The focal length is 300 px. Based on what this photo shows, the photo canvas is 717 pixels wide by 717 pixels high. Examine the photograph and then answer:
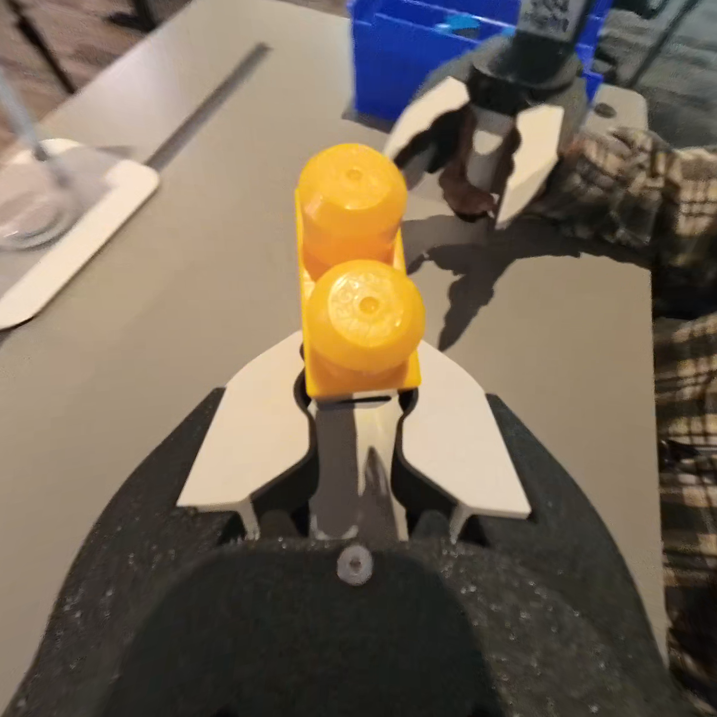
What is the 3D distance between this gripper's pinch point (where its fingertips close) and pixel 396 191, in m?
0.078

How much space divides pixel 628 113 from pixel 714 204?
0.912ft

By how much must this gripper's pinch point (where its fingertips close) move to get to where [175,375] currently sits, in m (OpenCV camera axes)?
(-0.161, 0.025, 0.123)

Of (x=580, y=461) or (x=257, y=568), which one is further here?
(x=580, y=461)

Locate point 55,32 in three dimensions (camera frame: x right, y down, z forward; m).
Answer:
(-1.744, -1.875, 1.729)

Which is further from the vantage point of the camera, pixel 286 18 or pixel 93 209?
pixel 286 18

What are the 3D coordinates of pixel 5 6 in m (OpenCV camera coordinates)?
(-2.119, -2.107, 1.803)

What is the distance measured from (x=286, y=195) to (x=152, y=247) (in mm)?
157

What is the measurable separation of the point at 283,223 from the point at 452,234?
0.633 ft

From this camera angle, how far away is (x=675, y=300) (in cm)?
36.7

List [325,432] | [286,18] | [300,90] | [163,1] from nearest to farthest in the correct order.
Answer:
[325,432] < [300,90] < [286,18] < [163,1]

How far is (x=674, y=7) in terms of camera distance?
2200 millimetres

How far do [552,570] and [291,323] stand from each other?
26.9cm

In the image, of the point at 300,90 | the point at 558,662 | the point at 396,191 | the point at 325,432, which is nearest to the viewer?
the point at 558,662

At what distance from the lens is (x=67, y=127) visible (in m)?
0.378

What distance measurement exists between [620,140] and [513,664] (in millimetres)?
437

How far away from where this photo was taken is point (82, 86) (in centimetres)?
156.2

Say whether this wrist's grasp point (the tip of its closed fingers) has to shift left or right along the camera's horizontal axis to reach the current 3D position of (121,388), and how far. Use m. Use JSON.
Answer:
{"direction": "left", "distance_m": 0.204}

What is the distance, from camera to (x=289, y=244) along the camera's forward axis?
32.9 cm

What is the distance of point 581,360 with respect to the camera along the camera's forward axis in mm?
294

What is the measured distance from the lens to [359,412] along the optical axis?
0.263 m

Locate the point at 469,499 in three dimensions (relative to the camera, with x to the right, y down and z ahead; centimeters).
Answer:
(2.4, 3.0, 6.4)

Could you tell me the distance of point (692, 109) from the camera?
175.4cm

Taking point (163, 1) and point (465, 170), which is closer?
point (465, 170)

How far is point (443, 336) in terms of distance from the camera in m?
0.296

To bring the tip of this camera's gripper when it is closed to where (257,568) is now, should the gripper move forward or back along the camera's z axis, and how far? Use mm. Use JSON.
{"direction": "back", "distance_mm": 95}

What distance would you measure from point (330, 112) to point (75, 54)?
2.380 meters
